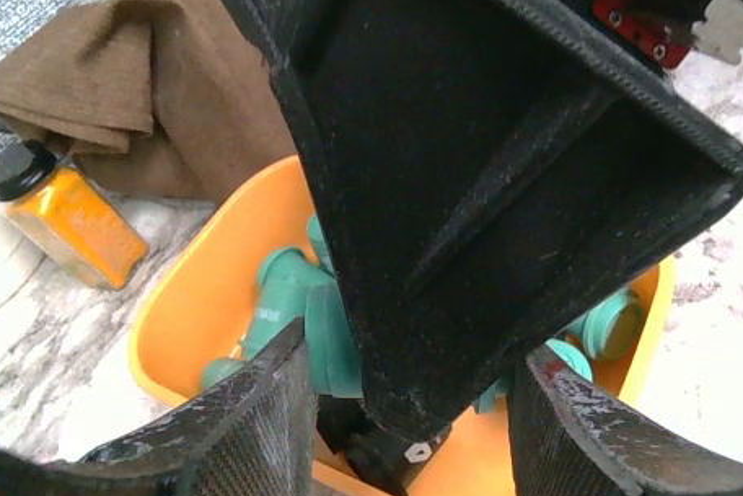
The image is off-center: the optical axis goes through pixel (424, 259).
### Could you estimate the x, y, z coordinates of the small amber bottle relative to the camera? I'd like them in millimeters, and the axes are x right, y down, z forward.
(-231, -35, 395)

